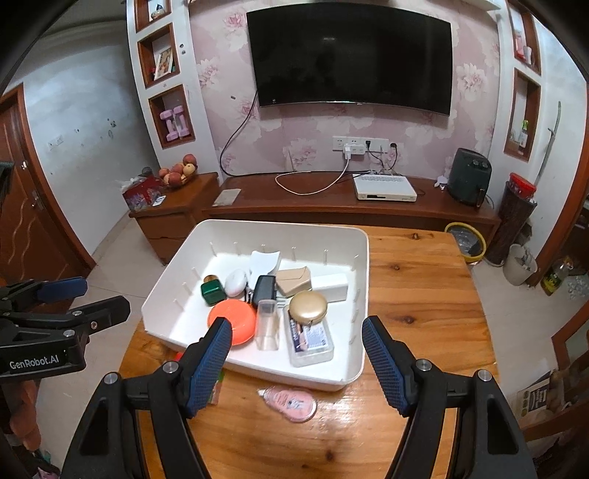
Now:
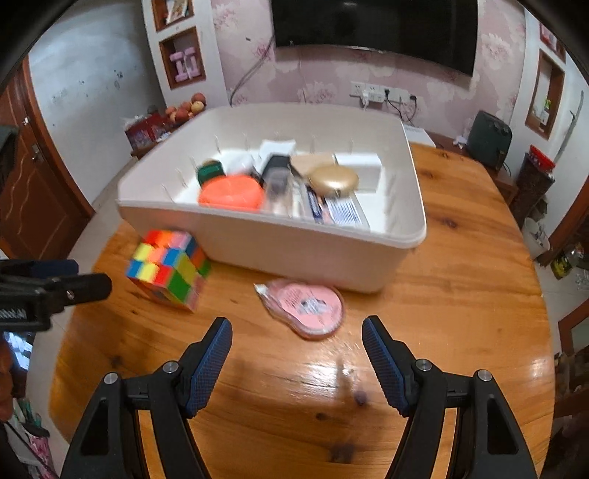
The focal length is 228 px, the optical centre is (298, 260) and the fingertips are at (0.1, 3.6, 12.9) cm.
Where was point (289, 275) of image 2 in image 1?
[279, 382]
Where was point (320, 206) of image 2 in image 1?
[298, 332]
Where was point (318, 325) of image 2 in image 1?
[299, 416]
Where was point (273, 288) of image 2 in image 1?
[269, 391]
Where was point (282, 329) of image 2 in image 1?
[276, 416]
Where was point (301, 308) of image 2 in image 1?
[288, 405]
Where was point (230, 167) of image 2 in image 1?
[227, 283]
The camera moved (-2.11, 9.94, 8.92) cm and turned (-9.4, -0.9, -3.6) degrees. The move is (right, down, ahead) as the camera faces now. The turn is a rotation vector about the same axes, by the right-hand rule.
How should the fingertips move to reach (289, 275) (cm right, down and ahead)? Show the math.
Match in image 1: (279, 382)
Lens distortion: too large to triangulate
Depth ~ 20.3 cm
Right of the camera = (x - centre x) * depth / focal length = (289 - 298) * 20.3 / 228 = -0.8 cm
Down from the camera = (y - centre y) * depth / focal length = (275 - 260) * 20.3 / 228 = 1.3 cm
From the fingertips = (right, down, depth) - fingertips = (-0.8, 1.3, 20.3) - (0.1, 3.6, 12.9) = (-0.9, -2.3, 7.4) cm
Between the fingers? no
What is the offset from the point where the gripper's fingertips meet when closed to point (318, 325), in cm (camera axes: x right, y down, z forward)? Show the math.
Match in image 1: (299, 416)
Lens distortion: too large to triangulate
Depth ~ 17.0 cm
Right of the camera ~ 1.5 cm
Down from the camera ~ 5.1 cm
From the fingertips = (right, down, depth) - fingertips = (1.5, 5.1, 17.0) - (0.1, 3.6, 12.9) = (1.4, 1.5, 4.1) cm
Between the fingers? no
